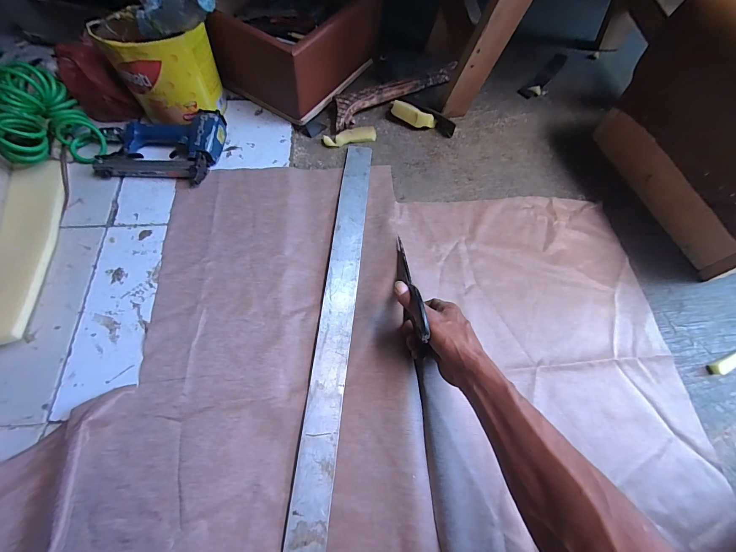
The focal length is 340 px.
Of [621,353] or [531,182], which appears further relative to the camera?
[531,182]

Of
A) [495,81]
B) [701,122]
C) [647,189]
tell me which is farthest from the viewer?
[495,81]

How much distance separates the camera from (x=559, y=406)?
460 millimetres

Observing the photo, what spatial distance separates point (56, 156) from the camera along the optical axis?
578mm

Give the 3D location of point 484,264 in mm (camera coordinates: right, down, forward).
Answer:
(189, -18, 547)

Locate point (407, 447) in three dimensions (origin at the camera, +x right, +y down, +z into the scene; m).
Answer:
(0.051, 0.219, 0.431)

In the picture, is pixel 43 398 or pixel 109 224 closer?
pixel 43 398

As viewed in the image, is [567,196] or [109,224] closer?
[109,224]

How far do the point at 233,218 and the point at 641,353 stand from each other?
2.167 feet

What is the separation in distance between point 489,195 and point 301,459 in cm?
51.9

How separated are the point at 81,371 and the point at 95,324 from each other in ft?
0.213

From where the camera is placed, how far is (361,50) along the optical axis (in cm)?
67.6

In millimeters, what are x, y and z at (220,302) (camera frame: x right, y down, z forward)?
(-221, 39, 504)

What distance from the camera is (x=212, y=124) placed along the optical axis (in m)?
0.584

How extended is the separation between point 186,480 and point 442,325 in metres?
0.363

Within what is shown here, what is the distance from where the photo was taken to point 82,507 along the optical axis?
0.385 meters

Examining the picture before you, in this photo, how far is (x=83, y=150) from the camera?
0.608 meters

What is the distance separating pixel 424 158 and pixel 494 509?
56.1cm

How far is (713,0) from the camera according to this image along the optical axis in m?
0.434

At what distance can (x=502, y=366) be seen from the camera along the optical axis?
48.5 cm

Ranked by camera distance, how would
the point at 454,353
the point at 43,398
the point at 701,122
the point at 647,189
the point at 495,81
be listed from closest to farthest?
the point at 454,353
the point at 43,398
the point at 701,122
the point at 647,189
the point at 495,81

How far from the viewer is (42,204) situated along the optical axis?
0.537 meters

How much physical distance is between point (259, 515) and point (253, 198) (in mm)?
459
